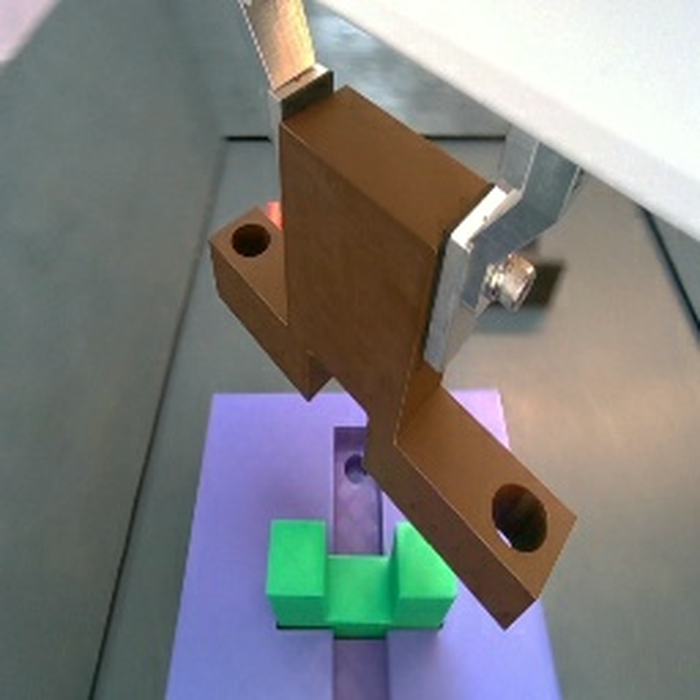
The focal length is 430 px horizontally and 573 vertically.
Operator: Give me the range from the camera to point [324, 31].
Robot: Estimated at 580 mm.
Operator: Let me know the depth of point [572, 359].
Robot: Point [572, 359] sits about 422 mm away.
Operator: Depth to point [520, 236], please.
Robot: Roughly 101 mm.
